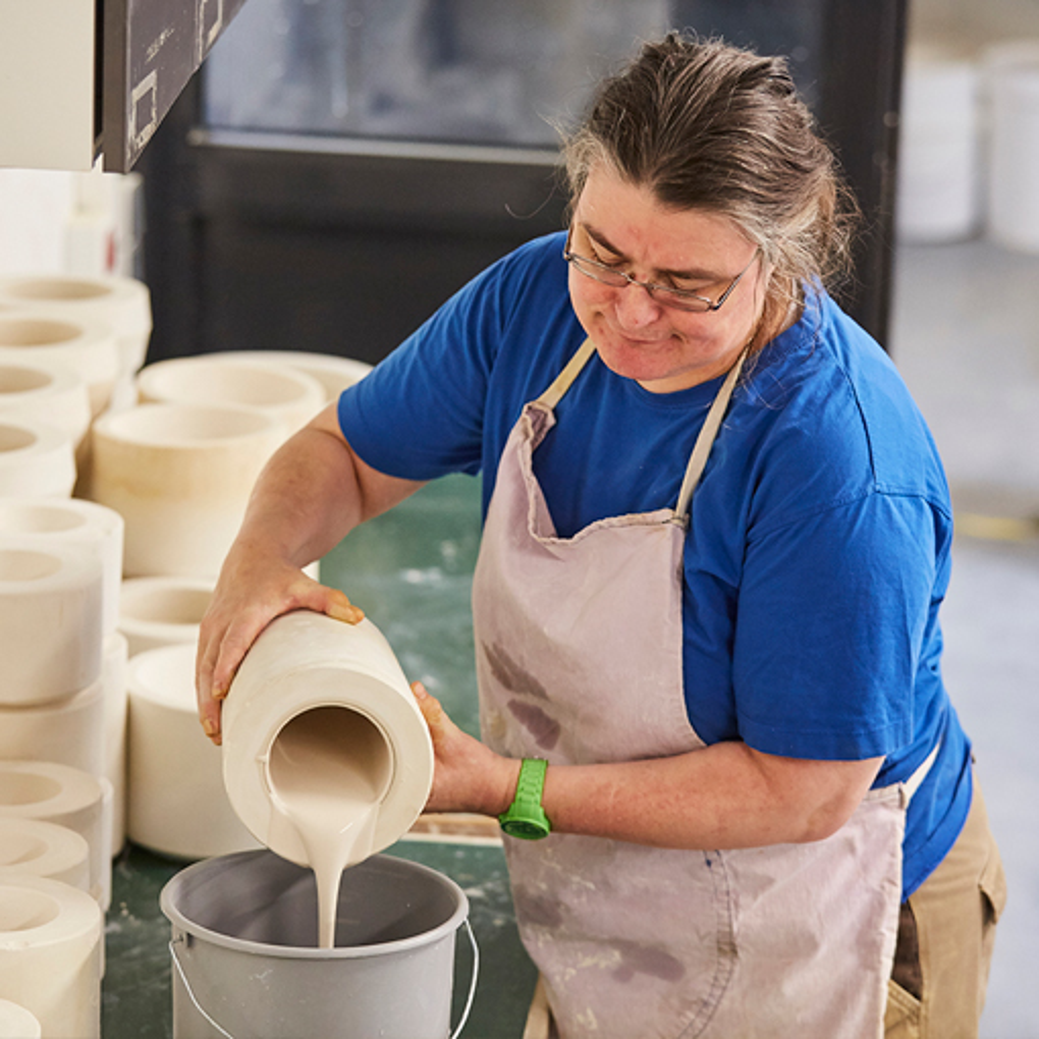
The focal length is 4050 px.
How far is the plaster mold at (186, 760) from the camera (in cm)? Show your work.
Endpoints: (135, 655), (201, 859)
True span: about 16.9 cm
Span in pixels = sqrt((201 - 135)^2 + (859 - 655)^2) = 214 px
Distance = focal length * true span / span in pixels = 4050 * 16.9 / 214 = 319.8 cm
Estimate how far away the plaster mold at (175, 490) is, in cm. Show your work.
Endpoints: (93, 438), (284, 438)
True span: about 16.4 cm
Span in pixels = 284 - 93 = 191 px
Distance = focal length * true span / span in pixels = 4050 * 16.4 / 191 = 347.7 cm
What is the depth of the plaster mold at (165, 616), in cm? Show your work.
Endpoints: (120, 599), (211, 598)
True span: about 7.7 cm
Span in pixels = sqrt((211 - 120)^2 + (599 - 598)^2) = 91 px
Distance = focal length * true span / span in pixels = 4050 * 7.7 / 91 = 342.7 cm
